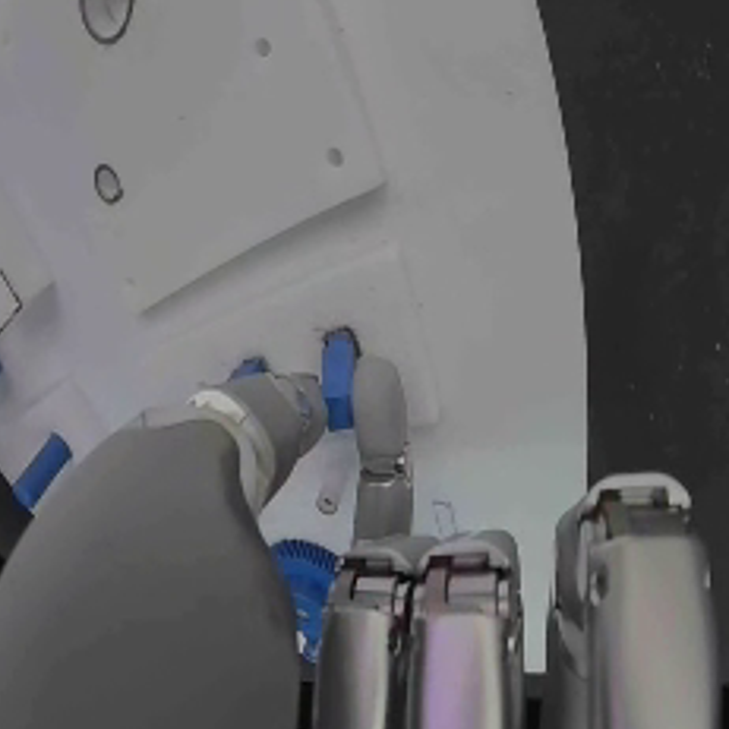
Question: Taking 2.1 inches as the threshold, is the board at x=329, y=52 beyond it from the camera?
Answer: yes

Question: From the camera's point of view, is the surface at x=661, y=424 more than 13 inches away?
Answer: no

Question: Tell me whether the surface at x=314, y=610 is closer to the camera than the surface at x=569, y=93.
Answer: no

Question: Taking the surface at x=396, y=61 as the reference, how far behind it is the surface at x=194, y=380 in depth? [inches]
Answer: about 2.3 inches

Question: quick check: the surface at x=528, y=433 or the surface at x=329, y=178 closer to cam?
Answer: the surface at x=329, y=178

